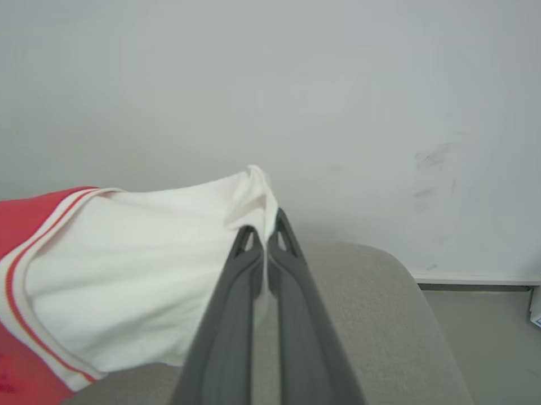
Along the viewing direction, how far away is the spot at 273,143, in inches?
Somewhere near 20.0 inches.
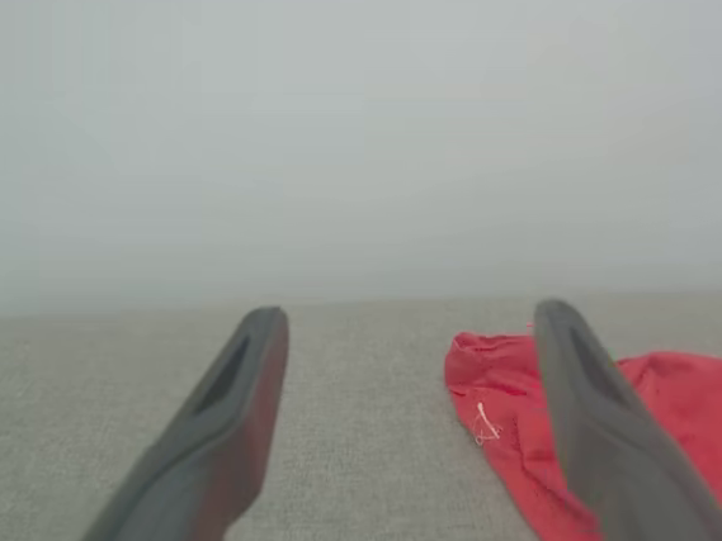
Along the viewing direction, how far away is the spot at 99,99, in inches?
Somewhere near 20.3 inches.
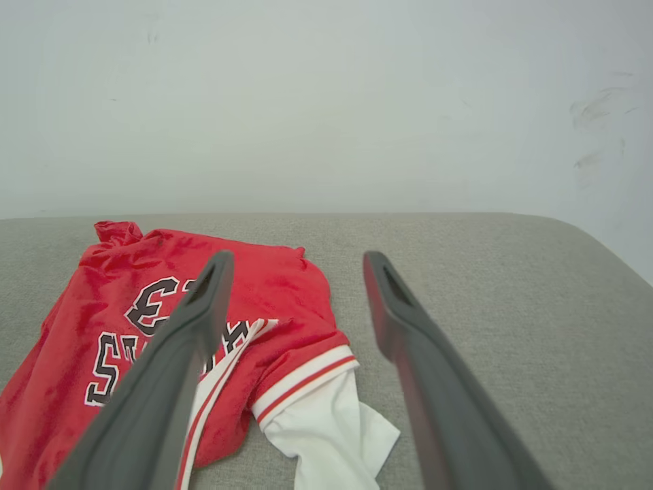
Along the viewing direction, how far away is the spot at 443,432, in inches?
Somewhere near 2.6 inches.
